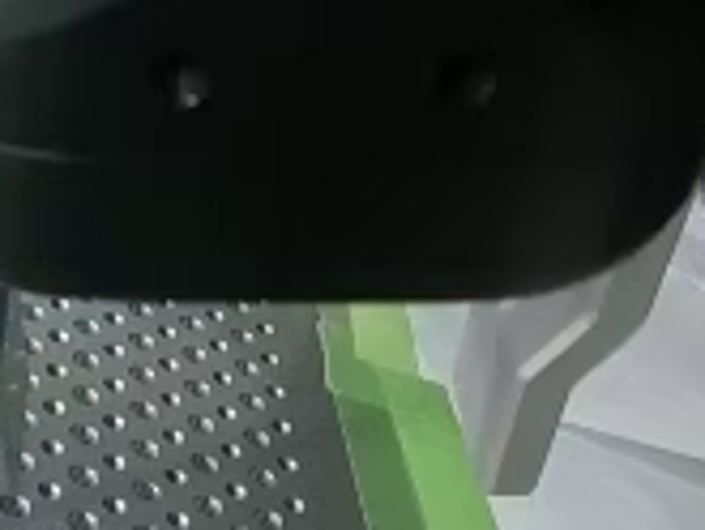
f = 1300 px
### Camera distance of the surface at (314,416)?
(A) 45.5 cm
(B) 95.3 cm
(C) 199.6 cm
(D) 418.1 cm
(A) 45.5 cm

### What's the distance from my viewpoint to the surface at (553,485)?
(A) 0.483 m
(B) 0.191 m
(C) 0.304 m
(A) 0.483 m

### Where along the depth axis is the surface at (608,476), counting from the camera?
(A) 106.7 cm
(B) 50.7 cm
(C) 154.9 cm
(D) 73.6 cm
(B) 50.7 cm

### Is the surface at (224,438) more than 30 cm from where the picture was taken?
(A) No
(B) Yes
(B) Yes

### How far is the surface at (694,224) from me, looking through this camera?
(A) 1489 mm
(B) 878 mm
(B) 878 mm

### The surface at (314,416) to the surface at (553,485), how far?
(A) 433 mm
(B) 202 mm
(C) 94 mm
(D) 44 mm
(C) 94 mm

